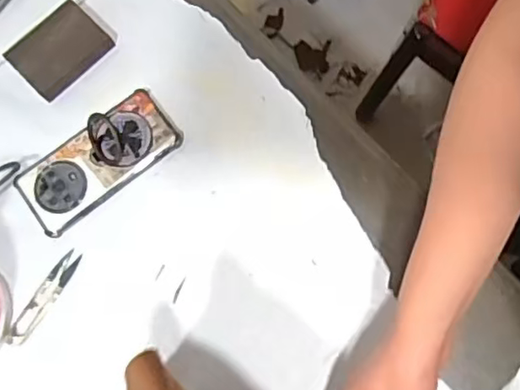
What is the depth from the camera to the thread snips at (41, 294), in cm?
61.5
